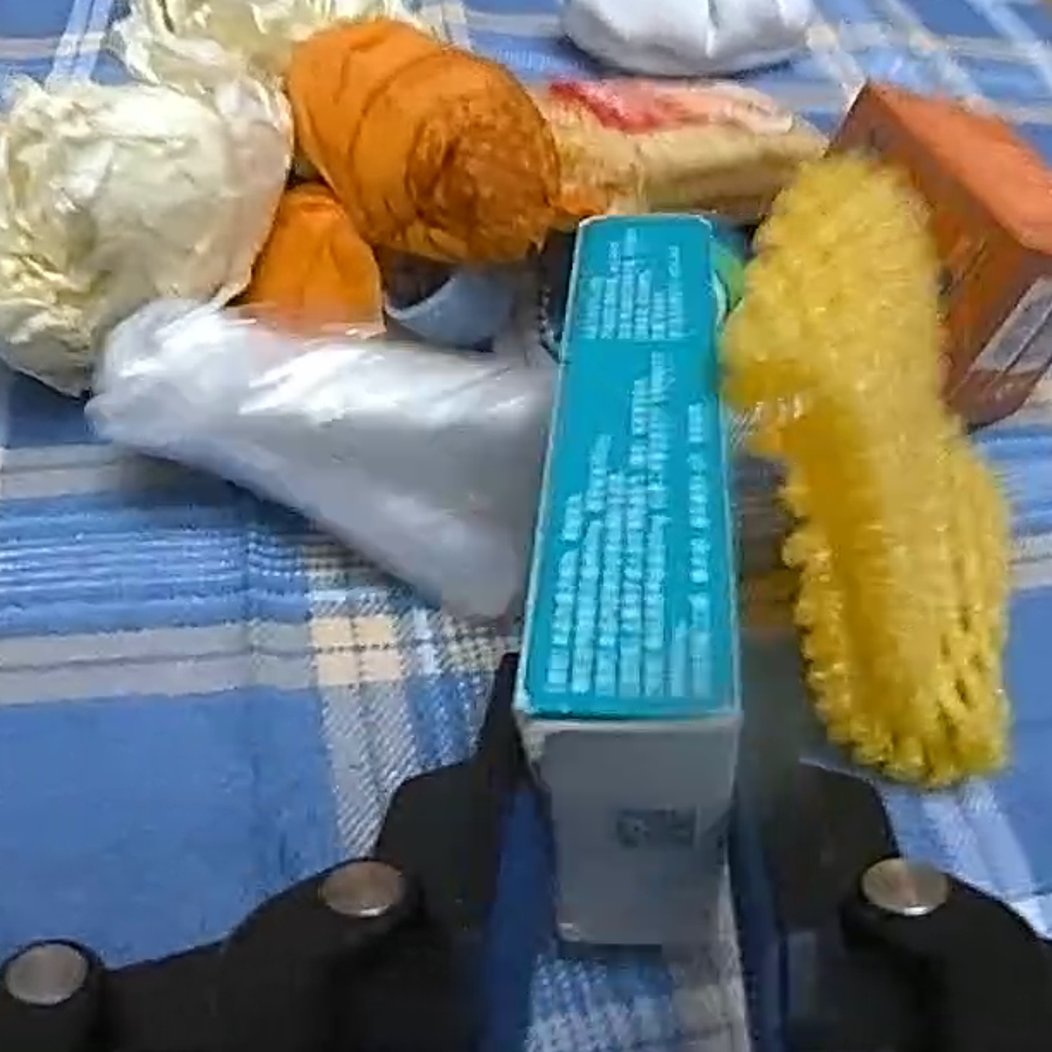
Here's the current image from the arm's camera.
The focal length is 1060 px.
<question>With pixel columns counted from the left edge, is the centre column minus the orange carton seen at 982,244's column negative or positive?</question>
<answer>Negative.</answer>
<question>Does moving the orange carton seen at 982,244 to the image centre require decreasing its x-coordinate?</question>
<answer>Yes.</answer>
